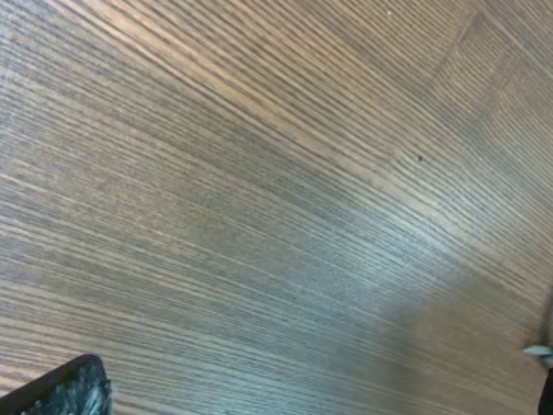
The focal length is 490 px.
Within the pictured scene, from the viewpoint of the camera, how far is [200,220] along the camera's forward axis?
198 millimetres

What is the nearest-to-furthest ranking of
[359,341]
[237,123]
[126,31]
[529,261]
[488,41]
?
1. [126,31]
2. [237,123]
3. [488,41]
4. [359,341]
5. [529,261]

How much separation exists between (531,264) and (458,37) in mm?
143

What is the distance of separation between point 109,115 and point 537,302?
26.0 cm

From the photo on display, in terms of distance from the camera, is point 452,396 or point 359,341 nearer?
point 359,341

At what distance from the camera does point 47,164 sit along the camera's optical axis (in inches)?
6.85

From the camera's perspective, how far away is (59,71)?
0.168 meters

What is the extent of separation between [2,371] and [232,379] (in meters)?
0.089

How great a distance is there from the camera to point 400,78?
8.32 inches

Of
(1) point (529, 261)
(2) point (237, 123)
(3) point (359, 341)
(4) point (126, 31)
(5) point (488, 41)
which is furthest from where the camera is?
(1) point (529, 261)

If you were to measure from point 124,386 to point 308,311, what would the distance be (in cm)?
8.3

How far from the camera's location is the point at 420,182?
9.07 inches

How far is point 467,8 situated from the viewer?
0.213 metres

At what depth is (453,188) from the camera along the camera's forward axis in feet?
0.783

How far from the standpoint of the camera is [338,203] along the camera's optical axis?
0.218 meters

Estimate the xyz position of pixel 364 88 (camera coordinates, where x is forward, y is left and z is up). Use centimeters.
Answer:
(20.7, -3.8, 5.0)

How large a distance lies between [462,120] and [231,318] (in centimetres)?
14.2

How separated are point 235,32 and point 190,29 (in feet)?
0.054

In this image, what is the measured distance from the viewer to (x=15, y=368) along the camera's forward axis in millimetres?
189

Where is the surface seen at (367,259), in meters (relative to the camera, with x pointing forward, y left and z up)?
(0.232, -0.044, -0.025)

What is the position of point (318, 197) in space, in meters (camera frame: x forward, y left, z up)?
(0.213, -0.019, 0.004)

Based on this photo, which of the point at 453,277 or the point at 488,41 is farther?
the point at 453,277

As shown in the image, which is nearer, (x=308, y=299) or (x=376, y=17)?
(x=376, y=17)
